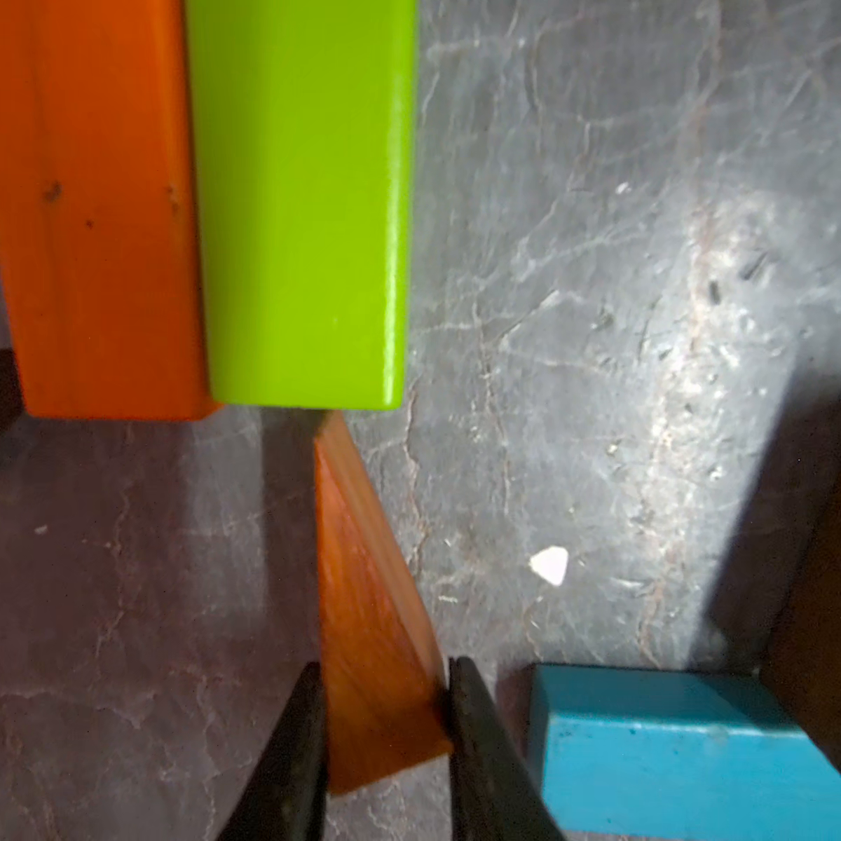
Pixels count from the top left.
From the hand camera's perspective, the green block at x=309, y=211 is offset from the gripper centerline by 0.082 m up.
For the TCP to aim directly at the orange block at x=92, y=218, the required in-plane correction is 0.042 m to the left and 0.081 m up.
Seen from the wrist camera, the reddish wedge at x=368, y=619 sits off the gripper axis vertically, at 0.026 m up.
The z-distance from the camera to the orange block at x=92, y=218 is 0.067 m.
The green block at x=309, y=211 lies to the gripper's left.
